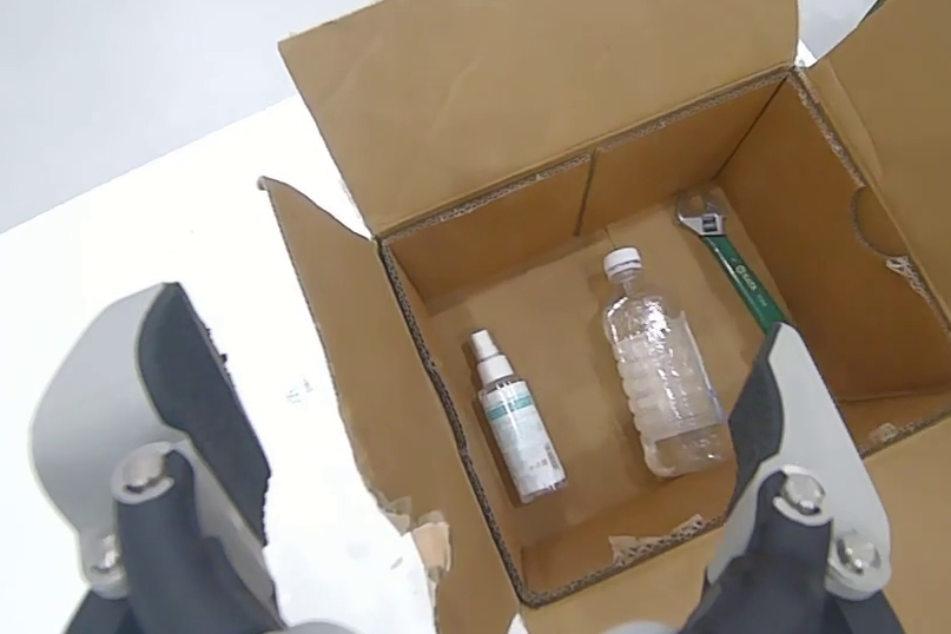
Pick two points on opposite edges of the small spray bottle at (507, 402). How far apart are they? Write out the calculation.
Actual span ≈ 14.0 cm
Endpoints: (477, 331), (545, 493)
Span in pixels = sqrt((545 - 477)^2 + (493 - 331)^2) = 176 px
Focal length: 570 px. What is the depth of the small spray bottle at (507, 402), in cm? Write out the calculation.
Distance from the camera = focal length * actual span / span in pixels = 570 * 14.0 / 176 = 45.3 cm
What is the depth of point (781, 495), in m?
0.085
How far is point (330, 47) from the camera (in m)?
0.298
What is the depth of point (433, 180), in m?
0.350
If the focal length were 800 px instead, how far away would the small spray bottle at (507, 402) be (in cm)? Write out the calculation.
Distance from the camera = focal length * actual span / span in pixels = 800 * 14.0 / 176 = 63.6 cm
